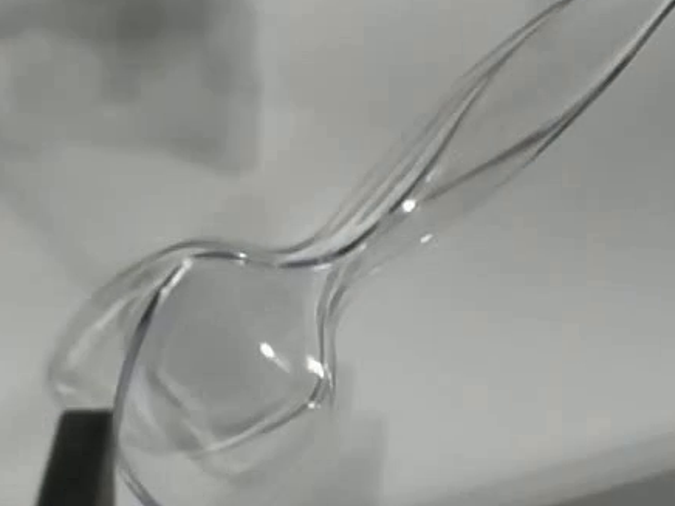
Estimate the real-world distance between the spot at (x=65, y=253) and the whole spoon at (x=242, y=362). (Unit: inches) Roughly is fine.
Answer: 2 inches
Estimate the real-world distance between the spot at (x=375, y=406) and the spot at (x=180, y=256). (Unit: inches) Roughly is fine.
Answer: 3 inches
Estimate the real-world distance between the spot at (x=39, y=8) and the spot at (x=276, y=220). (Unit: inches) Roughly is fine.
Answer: 3 inches
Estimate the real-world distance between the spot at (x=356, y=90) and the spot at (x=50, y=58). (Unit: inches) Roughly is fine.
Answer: 3 inches
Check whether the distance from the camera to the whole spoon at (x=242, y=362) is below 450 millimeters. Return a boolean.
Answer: true
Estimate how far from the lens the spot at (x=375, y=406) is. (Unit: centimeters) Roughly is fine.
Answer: 30 centimeters
